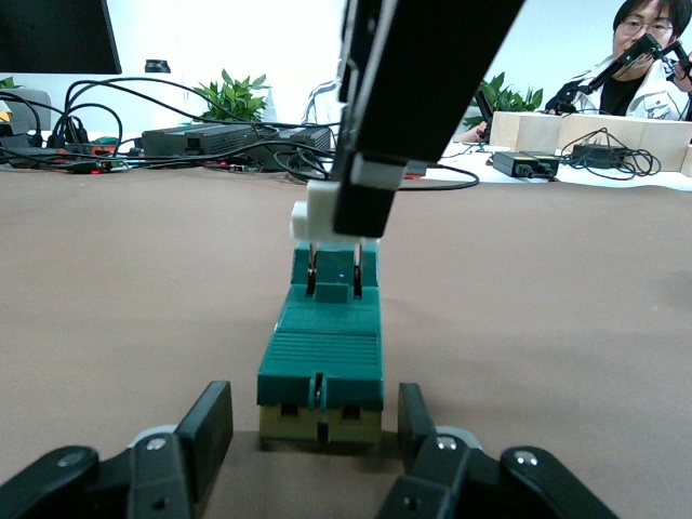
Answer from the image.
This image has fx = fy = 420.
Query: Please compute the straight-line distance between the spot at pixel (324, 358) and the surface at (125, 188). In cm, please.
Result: Looks like 49.9 cm.
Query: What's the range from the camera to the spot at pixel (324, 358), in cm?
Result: Maybe 14.9 cm.
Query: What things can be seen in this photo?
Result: Gripper fingers, a green and yellow device, a table, cables, plants, a monitor and a person
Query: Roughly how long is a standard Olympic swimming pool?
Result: A standard Olympic swimming pool is 50 metres long.
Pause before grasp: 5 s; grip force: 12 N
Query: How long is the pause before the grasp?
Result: The pause before the grasp is 5 s.
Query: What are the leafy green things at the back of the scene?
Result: They are plants.
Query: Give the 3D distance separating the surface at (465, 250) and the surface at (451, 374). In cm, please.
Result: It's about 17.7 cm.
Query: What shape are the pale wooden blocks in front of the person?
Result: Rectangular, like boxes
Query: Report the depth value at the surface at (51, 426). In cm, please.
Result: About 15.5 cm.
